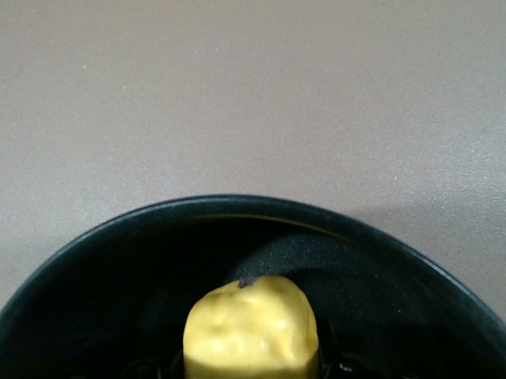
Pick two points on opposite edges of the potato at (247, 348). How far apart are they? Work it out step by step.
True span ≈ 4.6 cm
Edge pixels: (183, 348), (318, 348)
Span in the image = 318 − 183 = 135 px
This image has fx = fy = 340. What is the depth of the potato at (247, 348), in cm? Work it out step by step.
Distance from the camera = focal length × true span ÷ span in the image = 340 × 4.6 ÷ 135 = 11.6 cm
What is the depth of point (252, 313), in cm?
11.6
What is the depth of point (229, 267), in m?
0.15
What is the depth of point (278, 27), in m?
0.17
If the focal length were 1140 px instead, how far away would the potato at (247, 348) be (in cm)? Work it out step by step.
Distance from the camera = focal length × true span ÷ span in the image = 1140 × 4.6 ÷ 135 = 38.8 cm
